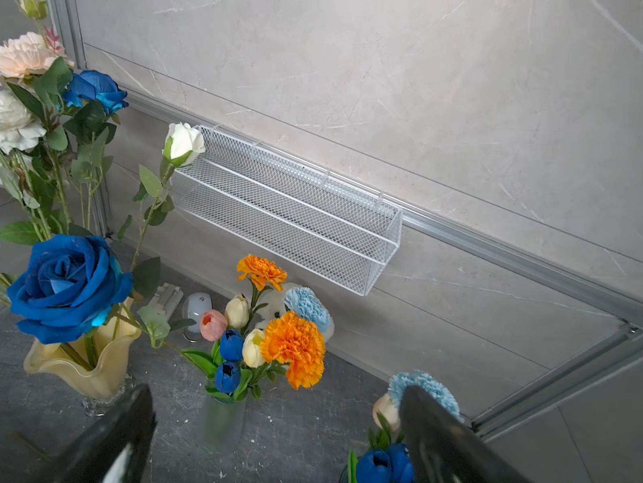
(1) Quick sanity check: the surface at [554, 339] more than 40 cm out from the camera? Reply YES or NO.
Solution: YES
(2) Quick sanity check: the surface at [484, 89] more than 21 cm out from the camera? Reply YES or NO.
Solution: YES
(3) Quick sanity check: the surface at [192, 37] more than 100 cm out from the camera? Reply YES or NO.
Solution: NO
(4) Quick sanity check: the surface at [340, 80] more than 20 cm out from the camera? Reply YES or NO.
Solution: YES
